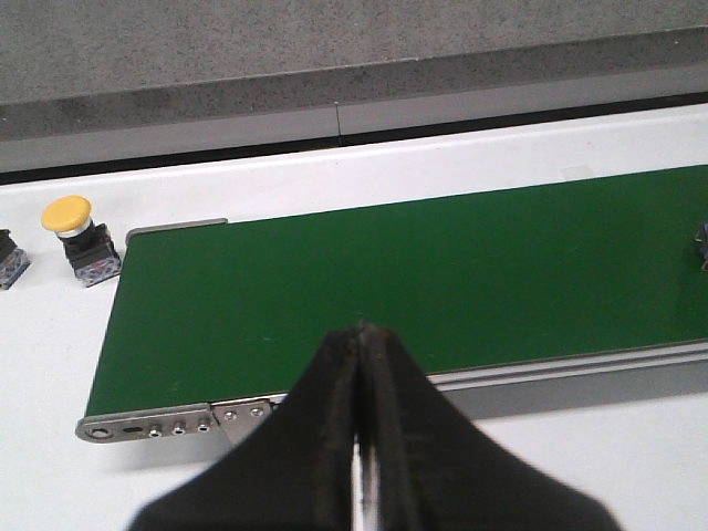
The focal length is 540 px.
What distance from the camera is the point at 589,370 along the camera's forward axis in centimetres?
33.1

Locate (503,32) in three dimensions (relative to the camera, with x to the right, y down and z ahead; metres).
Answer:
(0.145, -0.203, 0.531)

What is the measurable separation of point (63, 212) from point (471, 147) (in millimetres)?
386

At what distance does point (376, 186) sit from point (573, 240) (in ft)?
0.69

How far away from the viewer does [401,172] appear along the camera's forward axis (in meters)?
0.55

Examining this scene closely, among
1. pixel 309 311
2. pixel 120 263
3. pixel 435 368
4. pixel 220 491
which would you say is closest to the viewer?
pixel 220 491

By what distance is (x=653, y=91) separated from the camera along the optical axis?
579mm

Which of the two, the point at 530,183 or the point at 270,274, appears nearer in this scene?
the point at 270,274

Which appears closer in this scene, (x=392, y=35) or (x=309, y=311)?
(x=309, y=311)

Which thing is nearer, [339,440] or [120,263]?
[339,440]

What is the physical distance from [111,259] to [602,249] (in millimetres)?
393

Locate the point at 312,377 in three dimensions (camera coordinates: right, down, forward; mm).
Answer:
(-7, 23, 92)

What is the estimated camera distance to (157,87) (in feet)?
1.67

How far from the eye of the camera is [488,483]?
0.206 ft

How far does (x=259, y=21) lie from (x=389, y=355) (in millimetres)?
560

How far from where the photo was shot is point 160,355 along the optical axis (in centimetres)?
34.6

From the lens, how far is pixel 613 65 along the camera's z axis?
54.0 centimetres

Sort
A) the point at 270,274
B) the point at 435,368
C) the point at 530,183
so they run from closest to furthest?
1. the point at 435,368
2. the point at 270,274
3. the point at 530,183

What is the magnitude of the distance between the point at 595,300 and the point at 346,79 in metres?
0.31

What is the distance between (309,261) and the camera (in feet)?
1.28

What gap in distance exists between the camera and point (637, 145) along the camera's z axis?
549 mm

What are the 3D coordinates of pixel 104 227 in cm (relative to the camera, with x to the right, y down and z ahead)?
(-21.5, -1.2, 47.0)

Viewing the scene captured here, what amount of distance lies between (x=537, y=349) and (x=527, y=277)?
0.182 ft
